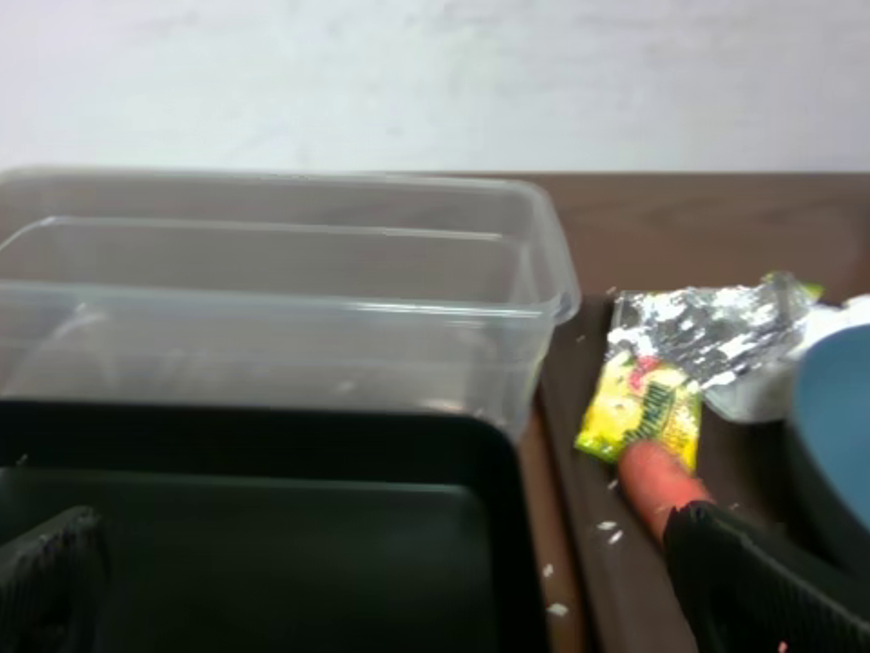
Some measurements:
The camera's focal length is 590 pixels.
From the jaws, the brown tray seen at x=633, y=608 is off to the right as seen in the photo.
Gripper direction (vertical, image) to get closer to the brown tray seen at x=633, y=608: down.
Toward the brown tray seen at x=633, y=608, the carrot must move in the image in this vertical direction: down.
Answer: to be horizontally centred in the photo, the carrot moves left.
